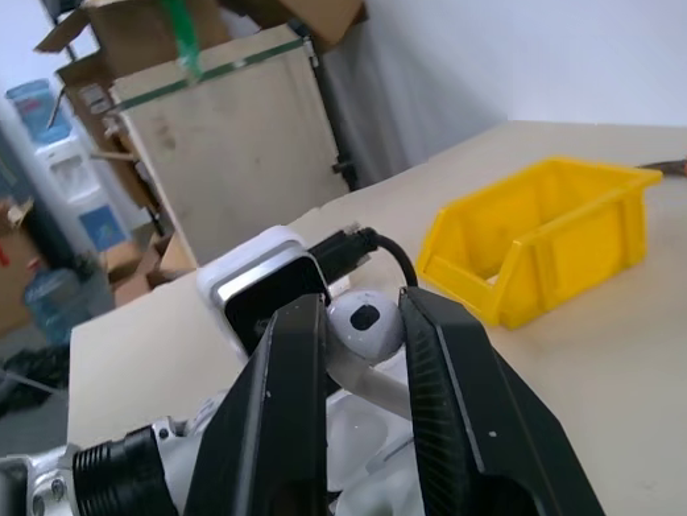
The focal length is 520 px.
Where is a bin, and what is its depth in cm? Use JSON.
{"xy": [518, 247], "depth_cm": 36.3}
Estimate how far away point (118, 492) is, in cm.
23.0
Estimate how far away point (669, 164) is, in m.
0.524
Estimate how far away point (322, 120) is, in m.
1.085
